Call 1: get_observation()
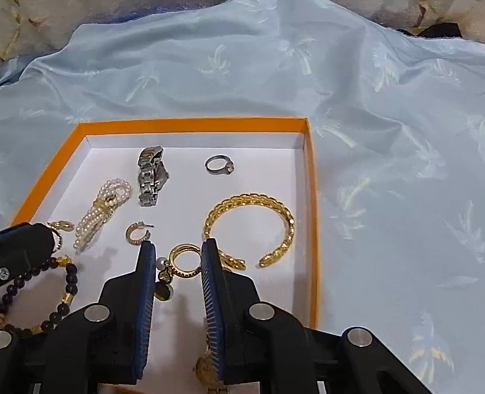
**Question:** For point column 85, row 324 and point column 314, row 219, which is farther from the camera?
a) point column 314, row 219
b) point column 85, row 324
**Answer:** a

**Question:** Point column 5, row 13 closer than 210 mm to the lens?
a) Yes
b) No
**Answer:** b

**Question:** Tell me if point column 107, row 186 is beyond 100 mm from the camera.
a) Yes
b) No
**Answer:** a

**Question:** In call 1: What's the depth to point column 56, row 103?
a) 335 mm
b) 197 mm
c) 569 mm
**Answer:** a

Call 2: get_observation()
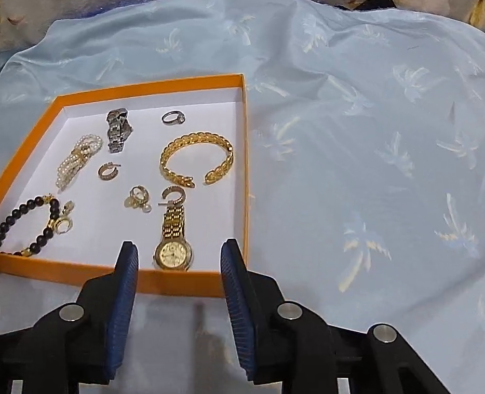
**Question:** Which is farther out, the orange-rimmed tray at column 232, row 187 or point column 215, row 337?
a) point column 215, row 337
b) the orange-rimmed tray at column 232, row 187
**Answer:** b

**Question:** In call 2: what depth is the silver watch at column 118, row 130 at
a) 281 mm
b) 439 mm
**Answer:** a

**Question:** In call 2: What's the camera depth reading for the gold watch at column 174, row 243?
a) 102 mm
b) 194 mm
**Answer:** b

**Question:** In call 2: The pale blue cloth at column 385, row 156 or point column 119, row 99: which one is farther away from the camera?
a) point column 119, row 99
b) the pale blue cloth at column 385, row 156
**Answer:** a

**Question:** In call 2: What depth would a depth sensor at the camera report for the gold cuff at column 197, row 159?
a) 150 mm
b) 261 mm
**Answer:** b

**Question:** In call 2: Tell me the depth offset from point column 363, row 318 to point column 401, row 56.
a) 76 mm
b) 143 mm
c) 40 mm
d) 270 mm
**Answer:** b

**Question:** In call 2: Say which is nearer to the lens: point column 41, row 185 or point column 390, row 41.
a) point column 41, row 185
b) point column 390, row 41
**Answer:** a

